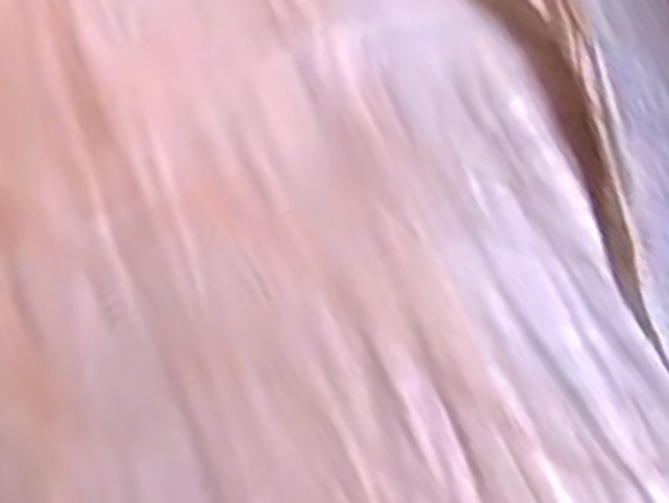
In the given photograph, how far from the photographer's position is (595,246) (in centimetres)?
77.8

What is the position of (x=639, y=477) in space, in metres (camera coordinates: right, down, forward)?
(0.174, 0.129, 0.699)

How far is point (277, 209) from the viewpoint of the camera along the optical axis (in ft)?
2.64

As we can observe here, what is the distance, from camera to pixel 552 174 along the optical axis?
812mm

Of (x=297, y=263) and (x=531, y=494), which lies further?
(x=297, y=263)

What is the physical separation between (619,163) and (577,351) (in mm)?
138

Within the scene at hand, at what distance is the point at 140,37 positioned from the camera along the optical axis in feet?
2.93

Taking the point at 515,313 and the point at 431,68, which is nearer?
the point at 515,313

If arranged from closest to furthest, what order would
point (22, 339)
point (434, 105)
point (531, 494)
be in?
point (531, 494)
point (22, 339)
point (434, 105)

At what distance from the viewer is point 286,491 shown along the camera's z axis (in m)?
0.70

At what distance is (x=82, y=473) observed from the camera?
720 millimetres

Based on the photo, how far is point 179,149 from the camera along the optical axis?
0.83m

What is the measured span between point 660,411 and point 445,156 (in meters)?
0.22

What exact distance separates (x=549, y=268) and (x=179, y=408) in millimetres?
249

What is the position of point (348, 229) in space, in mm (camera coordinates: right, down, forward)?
(9, -14, 796)

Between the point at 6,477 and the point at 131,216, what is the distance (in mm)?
184

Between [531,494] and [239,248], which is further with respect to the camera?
[239,248]

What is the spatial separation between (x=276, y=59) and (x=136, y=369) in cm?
25.8

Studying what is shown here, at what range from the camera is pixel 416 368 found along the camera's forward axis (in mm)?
740

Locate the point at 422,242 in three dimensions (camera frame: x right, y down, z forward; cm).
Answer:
(5.7, -0.6, 79.1)

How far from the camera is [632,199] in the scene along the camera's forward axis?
786 millimetres

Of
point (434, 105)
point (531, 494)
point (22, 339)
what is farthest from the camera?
point (434, 105)

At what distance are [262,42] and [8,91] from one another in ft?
0.61
